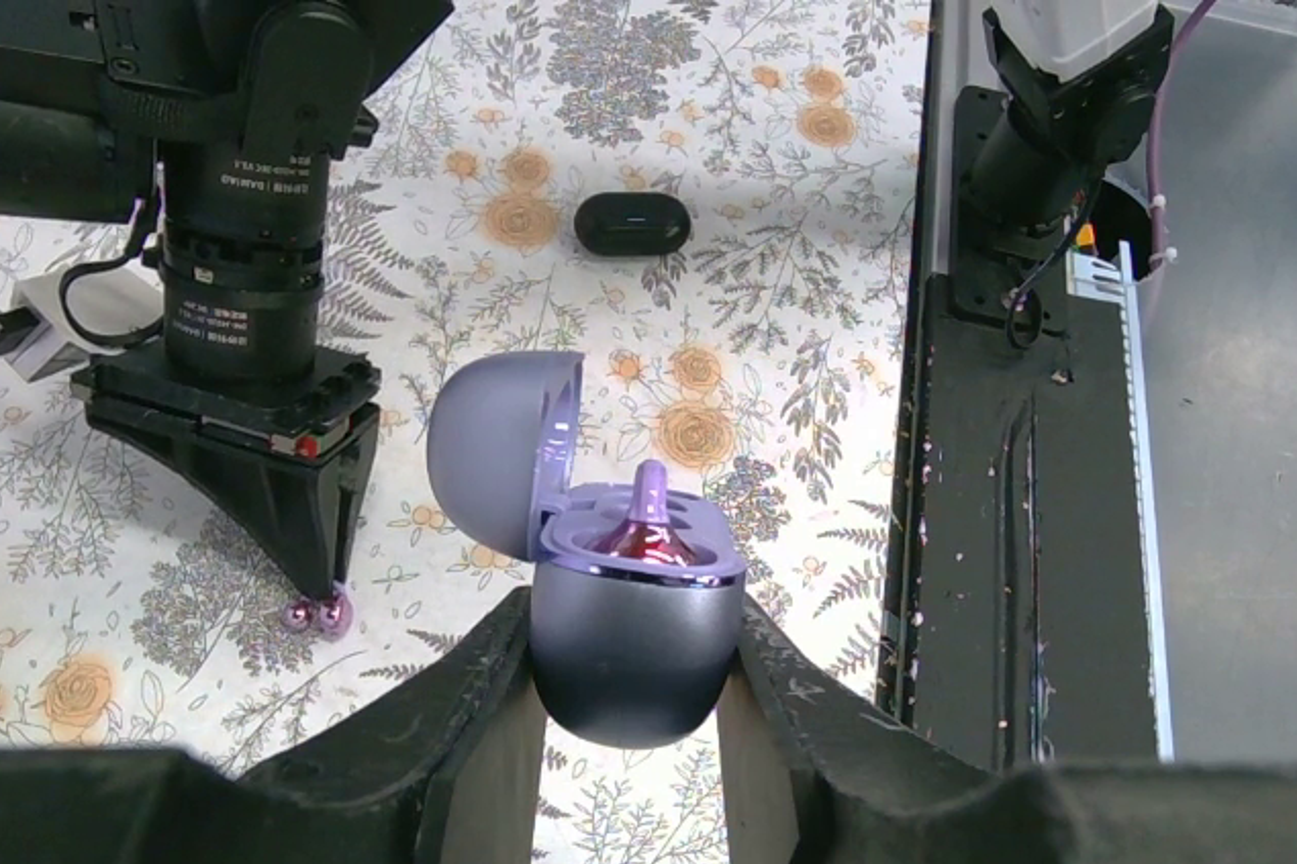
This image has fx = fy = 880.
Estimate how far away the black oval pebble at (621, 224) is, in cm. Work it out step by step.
Real size ≈ 6.5 cm
Opposite edges: (574, 224), (689, 224)
Size in pixels = 689 − 574 = 115 px
Distance = focal length × real size ÷ size in pixels = 880 × 6.5 ÷ 115 = 49.7 cm
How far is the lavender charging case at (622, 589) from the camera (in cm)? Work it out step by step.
Real size ≈ 5.3 cm
Opposite edges: (501, 355), (695, 728)
Size in pixels = √((695 − 501)² + (728 − 355)²) = 420 px
Distance = focal length × real size ÷ size in pixels = 880 × 5.3 ÷ 420 = 11.1 cm
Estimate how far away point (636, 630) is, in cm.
10.4
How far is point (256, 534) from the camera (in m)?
0.375
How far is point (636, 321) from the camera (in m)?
0.494
